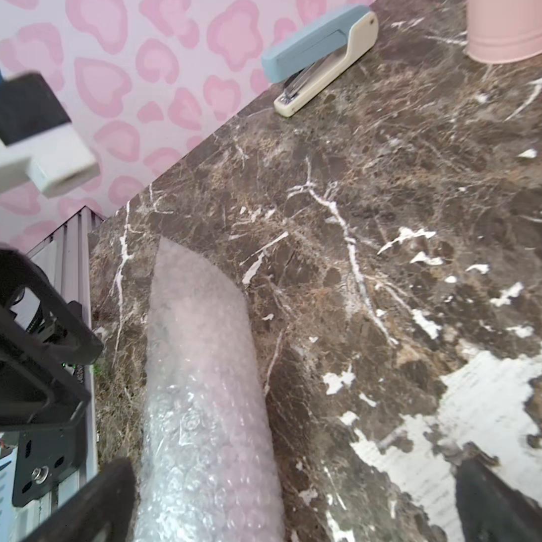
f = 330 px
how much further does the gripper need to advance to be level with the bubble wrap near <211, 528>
2.7 centimetres
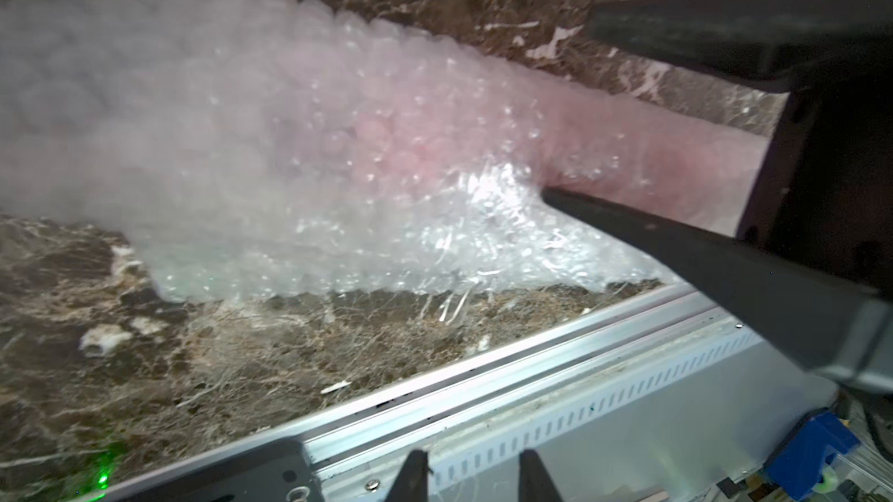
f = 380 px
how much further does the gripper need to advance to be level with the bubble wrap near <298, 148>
3.3 centimetres
